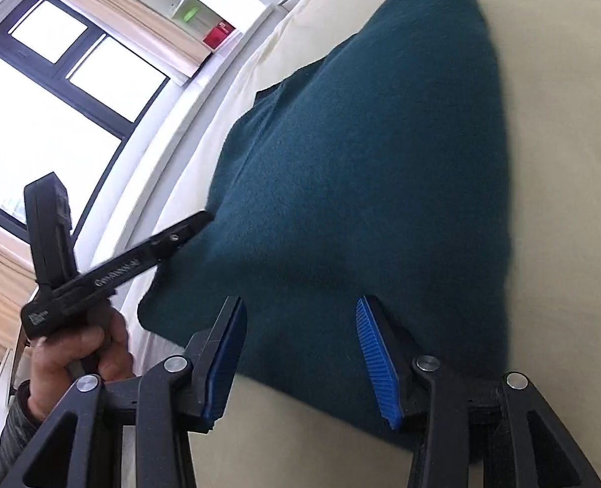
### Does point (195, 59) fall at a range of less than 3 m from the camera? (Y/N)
Y.

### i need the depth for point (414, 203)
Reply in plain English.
Around 0.13 m.

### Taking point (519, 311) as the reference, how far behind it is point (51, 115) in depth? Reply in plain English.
Looks like 1.51 m.

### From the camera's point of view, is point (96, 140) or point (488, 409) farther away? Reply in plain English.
My answer is point (96, 140).

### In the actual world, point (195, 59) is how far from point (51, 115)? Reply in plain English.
Straight line: 1.20 m.

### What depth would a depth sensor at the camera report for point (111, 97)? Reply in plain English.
Roughly 1.93 m.

